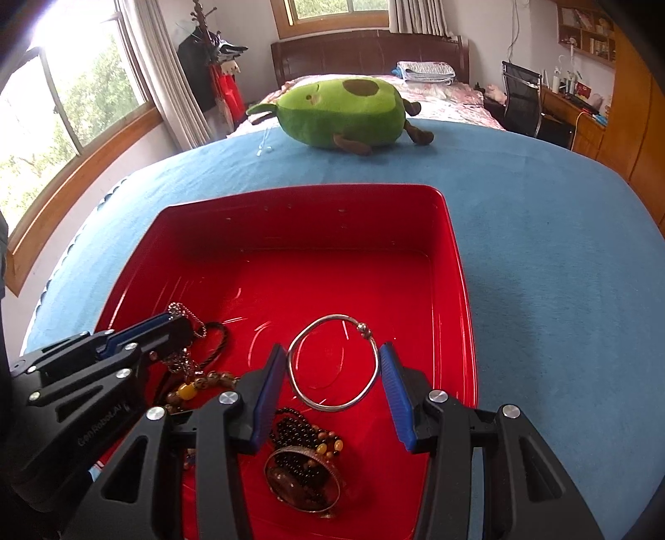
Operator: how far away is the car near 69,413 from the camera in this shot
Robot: No car in view, so I can't say.
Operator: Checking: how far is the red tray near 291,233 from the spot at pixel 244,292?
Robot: around 6.6 centimetres
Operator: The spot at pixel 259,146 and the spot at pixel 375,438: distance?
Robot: around 45.0 centimetres
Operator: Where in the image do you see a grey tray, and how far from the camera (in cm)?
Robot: This image doesn't seem to have a grey tray in it.
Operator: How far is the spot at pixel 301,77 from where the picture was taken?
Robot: around 173.4 centimetres
